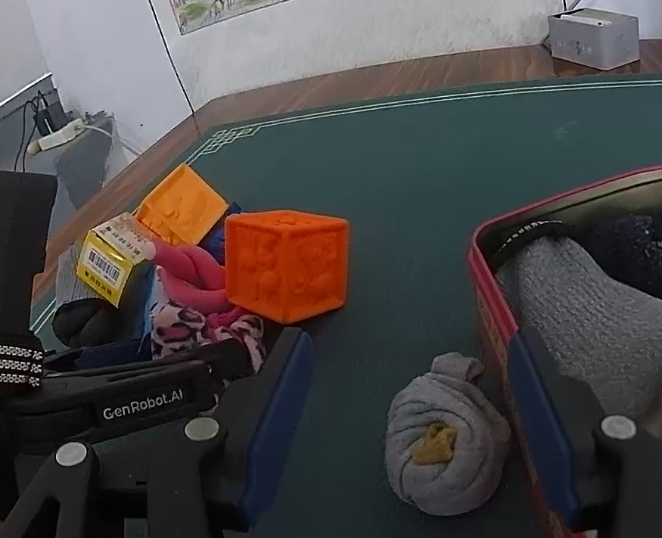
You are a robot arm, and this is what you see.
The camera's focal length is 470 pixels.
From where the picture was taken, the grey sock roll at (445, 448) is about 15.3cm away.
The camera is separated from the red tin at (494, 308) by 17.6cm.
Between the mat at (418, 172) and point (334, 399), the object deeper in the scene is the mat at (418, 172).
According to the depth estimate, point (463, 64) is 59.6cm from the camera.
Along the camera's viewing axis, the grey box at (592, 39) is 44.7cm out.
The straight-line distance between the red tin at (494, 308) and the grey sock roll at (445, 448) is 5.9cm.
